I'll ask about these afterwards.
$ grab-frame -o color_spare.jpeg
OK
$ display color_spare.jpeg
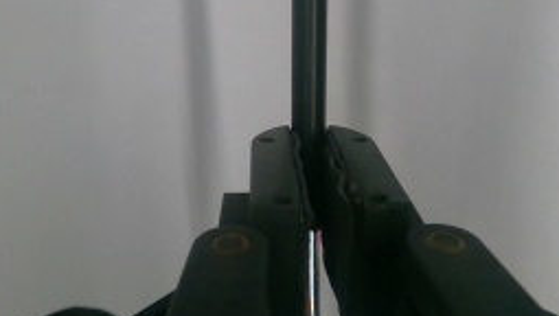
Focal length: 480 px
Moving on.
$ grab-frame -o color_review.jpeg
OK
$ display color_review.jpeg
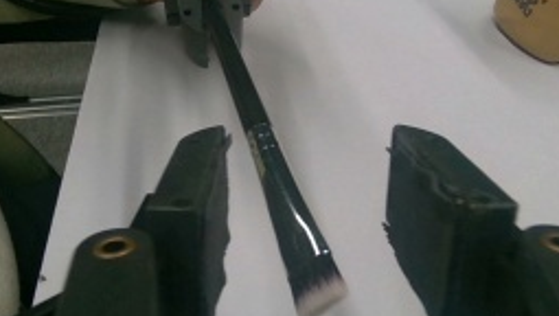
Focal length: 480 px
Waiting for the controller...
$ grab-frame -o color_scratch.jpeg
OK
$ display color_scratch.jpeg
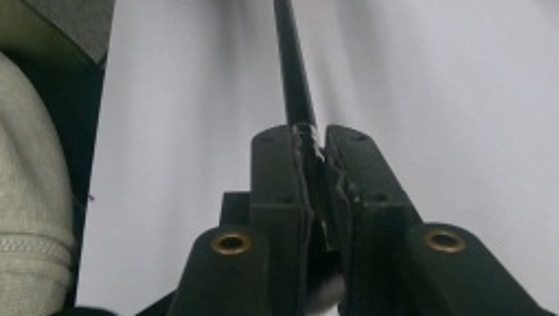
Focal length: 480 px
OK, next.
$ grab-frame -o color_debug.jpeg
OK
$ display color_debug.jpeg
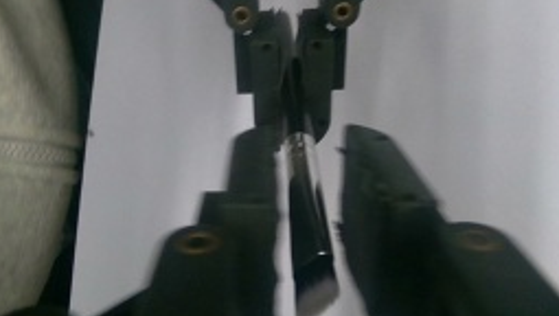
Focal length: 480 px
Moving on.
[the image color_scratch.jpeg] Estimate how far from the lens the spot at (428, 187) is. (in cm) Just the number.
22.8
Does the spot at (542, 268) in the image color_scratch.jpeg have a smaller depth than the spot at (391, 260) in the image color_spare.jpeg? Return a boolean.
false
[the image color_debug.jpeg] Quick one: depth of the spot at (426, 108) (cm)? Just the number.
23.0
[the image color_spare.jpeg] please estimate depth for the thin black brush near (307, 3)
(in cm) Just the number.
8.1
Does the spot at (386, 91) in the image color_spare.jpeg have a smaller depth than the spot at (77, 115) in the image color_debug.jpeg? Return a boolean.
true
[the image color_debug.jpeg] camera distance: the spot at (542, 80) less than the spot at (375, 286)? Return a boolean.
false
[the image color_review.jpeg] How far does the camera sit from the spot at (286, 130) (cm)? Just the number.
26.0
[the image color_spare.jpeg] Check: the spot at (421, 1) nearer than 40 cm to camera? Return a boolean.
true
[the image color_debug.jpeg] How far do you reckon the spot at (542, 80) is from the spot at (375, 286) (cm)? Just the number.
19.6
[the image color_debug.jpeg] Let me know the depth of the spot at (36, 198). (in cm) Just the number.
24.8
